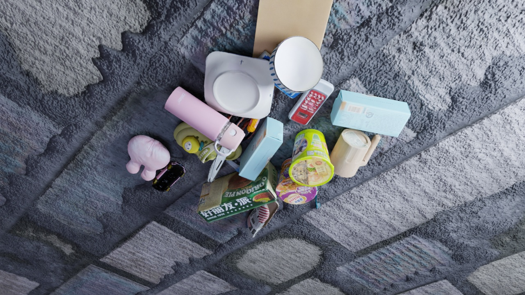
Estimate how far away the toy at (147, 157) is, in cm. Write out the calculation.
Edge pixels: (148, 136), (148, 180)
True size parallel to the image plane ≈ 12.6 cm
Apparent size = 180 − 136 = 44 px
Focal length ≈ 380 px
Depth = focal length × true size / apparent size = 380 × 12.6 / 44 = 108.8 cm
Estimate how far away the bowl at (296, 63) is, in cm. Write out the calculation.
Edge pixels: (294, 36), (294, 97)
True size parallel to the image plane ≈ 13.2 cm
Apparent size = 97 − 36 = 61 px
Depth = focal length × true size / apparent size = 380 × 13.2 / 61 = 82.2 cm
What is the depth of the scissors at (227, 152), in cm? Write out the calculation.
Edge pixels: (258, 119), (207, 181)
True size parallel to the image plane ≈ 20.8 cm
Apparent size = √((258 − 207)² + (181 − 119)²) = 80 px
Depth = focal length × true size / apparent size = 380 × 20.8 / 80 = 98.8 cm
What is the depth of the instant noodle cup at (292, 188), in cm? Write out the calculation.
Edge pixels: (283, 161), (314, 198)
True size parallel to the image plane ≈ 13.4 cm
Apparent size = √((314 − 283)² + (198 − 161)²) = 48 px
Depth = focal length × true size / apparent size = 380 × 13.4 / 48 = 106.1 cm
